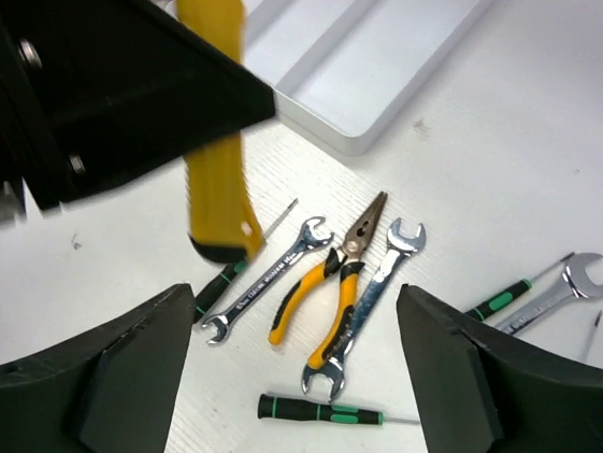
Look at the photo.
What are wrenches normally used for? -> Turning nuts and bolts
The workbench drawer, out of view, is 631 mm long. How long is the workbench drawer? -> 631 mm
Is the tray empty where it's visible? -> Yes, it looks empty
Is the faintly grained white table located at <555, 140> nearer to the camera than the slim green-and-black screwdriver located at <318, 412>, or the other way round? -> the slim green-and-black screwdriver
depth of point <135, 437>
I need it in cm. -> 9.7 cm
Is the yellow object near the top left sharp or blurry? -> Blurry
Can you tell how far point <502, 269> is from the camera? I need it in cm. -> 35.3 cm
